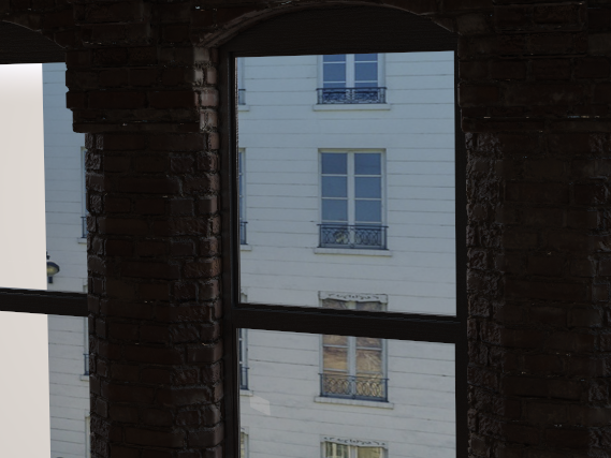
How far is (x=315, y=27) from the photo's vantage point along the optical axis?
3334 mm

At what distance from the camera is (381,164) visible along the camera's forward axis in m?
3.35

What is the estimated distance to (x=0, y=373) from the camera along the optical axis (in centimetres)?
401

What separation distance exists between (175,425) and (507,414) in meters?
1.21

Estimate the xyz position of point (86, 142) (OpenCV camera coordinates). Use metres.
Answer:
(-0.83, -0.33, 3.62)

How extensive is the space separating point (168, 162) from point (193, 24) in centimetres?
51

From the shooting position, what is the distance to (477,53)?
9.69 feet

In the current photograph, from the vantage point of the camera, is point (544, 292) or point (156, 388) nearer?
point (544, 292)

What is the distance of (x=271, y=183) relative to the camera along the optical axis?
3.51 metres

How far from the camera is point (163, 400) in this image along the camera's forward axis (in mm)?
3555

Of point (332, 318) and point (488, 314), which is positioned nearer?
point (488, 314)

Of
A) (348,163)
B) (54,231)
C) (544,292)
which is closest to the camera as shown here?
(544,292)

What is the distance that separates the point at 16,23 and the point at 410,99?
1.51 metres

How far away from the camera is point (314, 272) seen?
138 inches

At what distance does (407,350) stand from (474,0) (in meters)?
1.24

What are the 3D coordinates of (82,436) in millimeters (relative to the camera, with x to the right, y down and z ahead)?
(-888, 818, 3912)

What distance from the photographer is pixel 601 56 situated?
2818 mm

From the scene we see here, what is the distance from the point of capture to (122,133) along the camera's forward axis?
11.4 feet

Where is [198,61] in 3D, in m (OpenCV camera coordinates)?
(-0.38, -0.59, 3.33)

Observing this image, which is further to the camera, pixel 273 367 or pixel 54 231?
pixel 54 231

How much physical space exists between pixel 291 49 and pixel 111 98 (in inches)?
26.6

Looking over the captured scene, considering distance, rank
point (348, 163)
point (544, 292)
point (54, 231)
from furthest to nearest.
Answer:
point (54, 231) > point (348, 163) > point (544, 292)

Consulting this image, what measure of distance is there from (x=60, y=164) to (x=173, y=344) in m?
0.89
